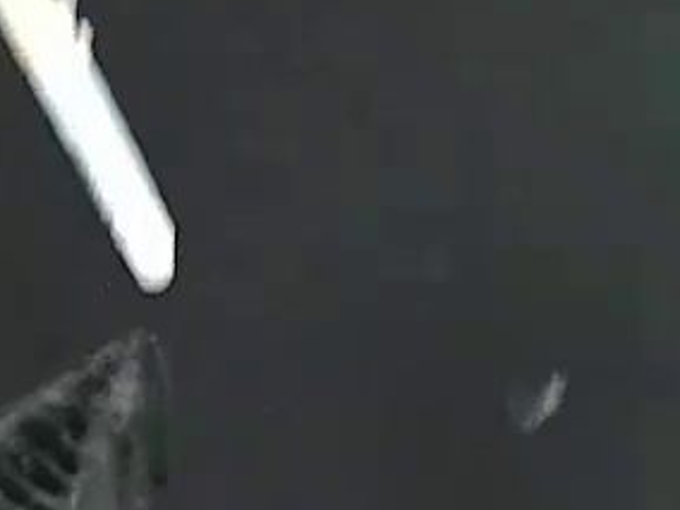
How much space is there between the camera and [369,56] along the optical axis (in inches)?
13.29

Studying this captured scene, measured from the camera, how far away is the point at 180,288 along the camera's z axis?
305 millimetres

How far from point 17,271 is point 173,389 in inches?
2.15

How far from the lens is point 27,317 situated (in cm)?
28.5

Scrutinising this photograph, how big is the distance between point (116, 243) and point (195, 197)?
0.089ft

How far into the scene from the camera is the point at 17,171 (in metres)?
0.286

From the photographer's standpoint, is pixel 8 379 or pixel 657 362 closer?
pixel 8 379

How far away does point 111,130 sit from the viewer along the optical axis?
29.8cm

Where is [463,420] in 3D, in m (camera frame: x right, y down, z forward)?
(0.038, 0.051, 0.347)

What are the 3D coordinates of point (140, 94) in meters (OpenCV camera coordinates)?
(-0.057, -0.046, 0.303)

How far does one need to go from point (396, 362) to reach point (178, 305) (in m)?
0.073

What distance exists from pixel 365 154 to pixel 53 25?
102 millimetres

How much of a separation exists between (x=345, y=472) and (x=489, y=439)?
0.169ft

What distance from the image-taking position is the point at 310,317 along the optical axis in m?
0.324

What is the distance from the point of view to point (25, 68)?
0.287 m

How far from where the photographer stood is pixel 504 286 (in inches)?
14.03

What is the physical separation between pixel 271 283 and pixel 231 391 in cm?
3.3

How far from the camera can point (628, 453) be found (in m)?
0.375

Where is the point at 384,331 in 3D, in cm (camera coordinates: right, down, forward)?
(1.3, 2.3, 33.5)
